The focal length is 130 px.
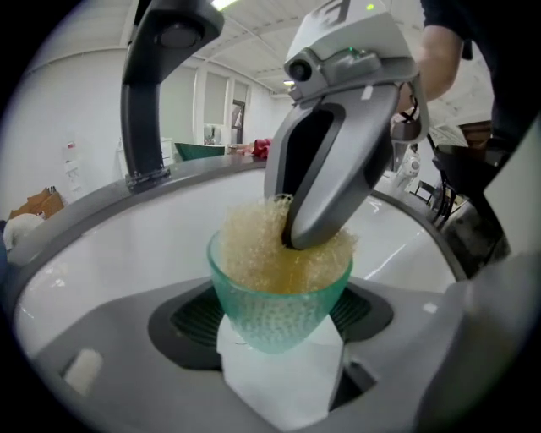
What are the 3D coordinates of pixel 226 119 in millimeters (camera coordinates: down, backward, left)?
(-2806, -3106, 1380)

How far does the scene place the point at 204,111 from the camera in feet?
8.221

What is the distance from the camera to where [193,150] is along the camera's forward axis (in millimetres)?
2189

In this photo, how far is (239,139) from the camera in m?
4.094

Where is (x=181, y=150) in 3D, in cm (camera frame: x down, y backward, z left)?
(-133.7, -215.4, 191.4)

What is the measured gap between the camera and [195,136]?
2.600m

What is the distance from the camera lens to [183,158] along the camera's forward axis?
228.8 centimetres

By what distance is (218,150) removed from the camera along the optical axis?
8.785 ft

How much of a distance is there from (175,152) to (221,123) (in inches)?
66.09

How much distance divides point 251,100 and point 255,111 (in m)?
0.420

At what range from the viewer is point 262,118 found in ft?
13.442

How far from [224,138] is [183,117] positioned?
137.4 centimetres

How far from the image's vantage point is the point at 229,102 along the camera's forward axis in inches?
112.20

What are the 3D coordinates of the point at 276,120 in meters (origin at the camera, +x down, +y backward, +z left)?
(-3.854, -4.492, -0.153)

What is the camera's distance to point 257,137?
169.83 inches
